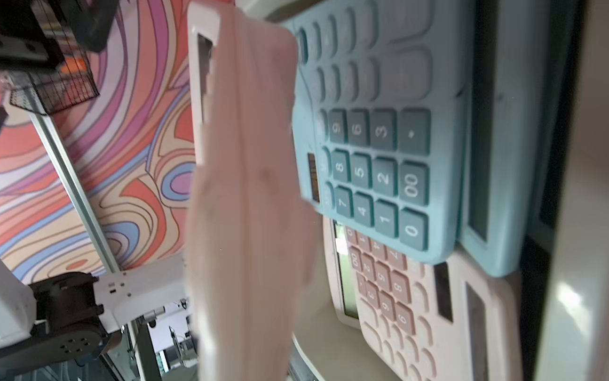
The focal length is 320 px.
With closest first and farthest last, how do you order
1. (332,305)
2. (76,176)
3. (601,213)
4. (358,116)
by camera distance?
(601,213) < (358,116) < (332,305) < (76,176)

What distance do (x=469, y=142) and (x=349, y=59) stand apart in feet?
0.231

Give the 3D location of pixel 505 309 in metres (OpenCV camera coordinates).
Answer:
(0.075, 0.043, 0.133)

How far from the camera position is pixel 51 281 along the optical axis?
37.0cm

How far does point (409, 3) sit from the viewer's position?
13.6 centimetres

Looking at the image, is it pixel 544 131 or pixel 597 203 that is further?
pixel 544 131

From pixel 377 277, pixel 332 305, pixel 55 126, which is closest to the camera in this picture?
pixel 377 277

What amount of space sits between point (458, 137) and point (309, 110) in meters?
0.102

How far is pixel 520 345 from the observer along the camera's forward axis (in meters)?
0.138

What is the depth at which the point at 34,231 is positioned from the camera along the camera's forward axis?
0.582 m

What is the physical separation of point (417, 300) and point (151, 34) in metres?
0.594

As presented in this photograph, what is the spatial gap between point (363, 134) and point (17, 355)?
0.445m

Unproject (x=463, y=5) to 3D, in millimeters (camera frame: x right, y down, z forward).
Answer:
(50, -56, 120)

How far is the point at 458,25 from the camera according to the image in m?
0.122

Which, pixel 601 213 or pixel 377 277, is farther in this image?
pixel 377 277

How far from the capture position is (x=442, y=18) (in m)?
0.126

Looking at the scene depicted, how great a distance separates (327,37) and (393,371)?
0.244m

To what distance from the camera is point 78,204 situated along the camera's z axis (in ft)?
1.907

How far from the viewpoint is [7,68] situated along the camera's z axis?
17.4 centimetres

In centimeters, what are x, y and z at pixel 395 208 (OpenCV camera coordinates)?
(4.4, 0.9, 17.0)

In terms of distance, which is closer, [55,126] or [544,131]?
[544,131]

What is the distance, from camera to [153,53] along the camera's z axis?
572 mm

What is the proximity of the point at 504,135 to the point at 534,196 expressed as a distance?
0.025 meters
